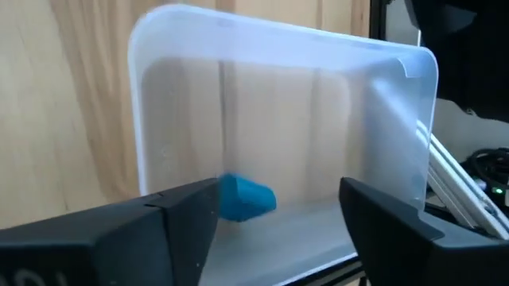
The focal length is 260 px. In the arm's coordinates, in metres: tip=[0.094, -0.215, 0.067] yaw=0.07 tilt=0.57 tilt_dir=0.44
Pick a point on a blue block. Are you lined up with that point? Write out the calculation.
Blue block: at (245, 197)
Going straight down, the gripper lands at: (213, 159)
Offset right in the image ≈ 0.012 m
Offset up in the image ≈ -0.023 m
Image right, in the arm's axes = (cos(yaw), sin(yaw)) = (cos(0.07), sin(0.07)) = (0.998, 0.070)
Image up, in the arm's axes = (-sin(yaw), cos(yaw)) = (-0.070, 0.998)
Move = offset right × image right + offset up × image up = 0.012 × (0.998, 0.070) + (-0.023) × (-0.070, 0.998) = (0.014, -0.022) m
New position = tip + move = (0.094, -0.215) + (0.014, -0.022) = (0.108, -0.237) m
Distance to move = √(0.014² + (-0.022)²) = 0.026 m
Lined up (within 0.02 m)? 0.026 ≥ 0.02, so no
